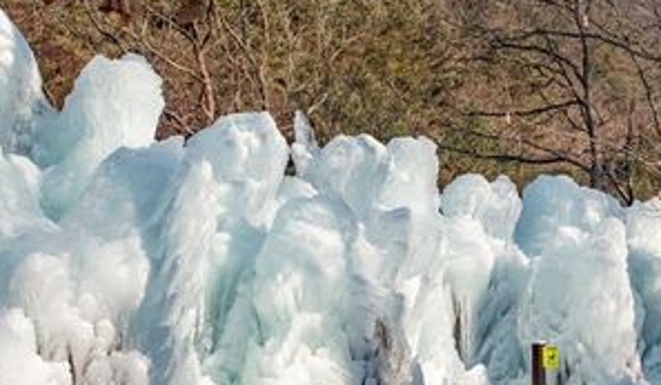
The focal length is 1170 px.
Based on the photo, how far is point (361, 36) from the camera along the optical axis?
26776 millimetres

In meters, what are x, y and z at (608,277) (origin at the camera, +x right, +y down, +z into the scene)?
(4.00, 1.22, 16.59)

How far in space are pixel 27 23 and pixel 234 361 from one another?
37.4ft

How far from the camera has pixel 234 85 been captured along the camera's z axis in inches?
908

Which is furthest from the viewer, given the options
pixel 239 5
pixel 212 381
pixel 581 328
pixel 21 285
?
pixel 239 5

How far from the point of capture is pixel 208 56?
925 inches

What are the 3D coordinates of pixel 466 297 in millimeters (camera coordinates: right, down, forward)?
(1993, 1533, 17121)

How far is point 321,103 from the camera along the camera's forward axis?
79.6ft

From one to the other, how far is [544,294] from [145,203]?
9293mm

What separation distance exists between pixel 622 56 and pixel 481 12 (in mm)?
5816

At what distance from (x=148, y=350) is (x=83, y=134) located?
3.47 metres

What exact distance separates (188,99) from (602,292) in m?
10.3

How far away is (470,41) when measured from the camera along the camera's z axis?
25.8 m

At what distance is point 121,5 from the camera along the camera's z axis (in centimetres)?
270

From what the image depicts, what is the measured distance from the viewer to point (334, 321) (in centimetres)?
1115

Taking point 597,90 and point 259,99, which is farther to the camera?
point 597,90

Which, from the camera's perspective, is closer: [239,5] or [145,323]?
[145,323]

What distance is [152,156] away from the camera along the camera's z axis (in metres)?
9.13

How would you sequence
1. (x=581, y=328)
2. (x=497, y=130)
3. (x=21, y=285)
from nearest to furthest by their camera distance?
1. (x=21, y=285)
2. (x=581, y=328)
3. (x=497, y=130)

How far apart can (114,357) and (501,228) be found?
12276 millimetres

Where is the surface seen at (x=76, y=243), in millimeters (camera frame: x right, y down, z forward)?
(-1717, 345, 8295)

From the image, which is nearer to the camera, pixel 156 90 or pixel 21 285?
pixel 21 285

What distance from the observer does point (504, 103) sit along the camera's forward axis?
29.2 metres
